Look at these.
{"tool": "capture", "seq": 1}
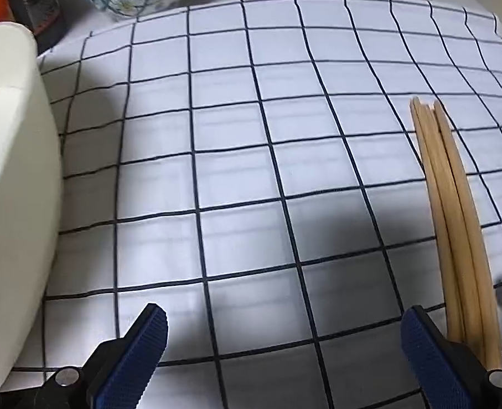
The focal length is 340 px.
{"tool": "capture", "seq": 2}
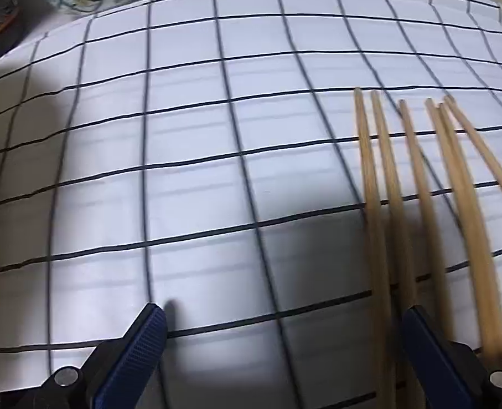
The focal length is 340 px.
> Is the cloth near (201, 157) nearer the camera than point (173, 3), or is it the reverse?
The cloth near (201, 157)
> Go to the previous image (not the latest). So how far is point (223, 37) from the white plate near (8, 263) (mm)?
220 millimeters
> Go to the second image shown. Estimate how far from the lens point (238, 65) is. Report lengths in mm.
197 millimeters
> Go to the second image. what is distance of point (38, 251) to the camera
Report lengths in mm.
134 millimeters
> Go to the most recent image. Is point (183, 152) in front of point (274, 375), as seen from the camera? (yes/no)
No
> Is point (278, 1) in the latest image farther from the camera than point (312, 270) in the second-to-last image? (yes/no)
Yes
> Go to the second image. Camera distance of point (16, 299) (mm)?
121 millimeters
